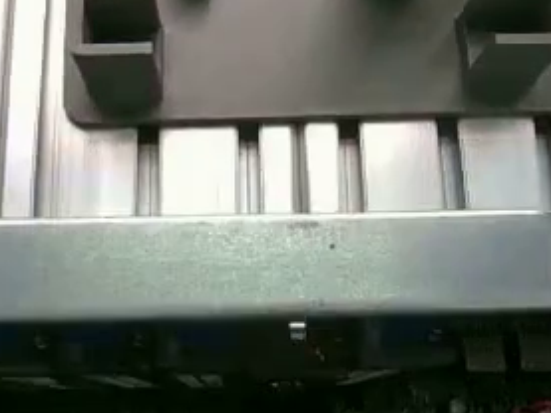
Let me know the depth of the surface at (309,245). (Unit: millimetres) About 127 millimetres from the camera.
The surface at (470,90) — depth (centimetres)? Roughly 31.8 centimetres.
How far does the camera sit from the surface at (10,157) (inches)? 11.9 inches, roughly.
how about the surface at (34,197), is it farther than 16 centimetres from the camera yes
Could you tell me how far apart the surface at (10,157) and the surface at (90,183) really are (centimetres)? Estimated: 3.3 centimetres.
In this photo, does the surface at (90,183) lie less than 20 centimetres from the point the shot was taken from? no
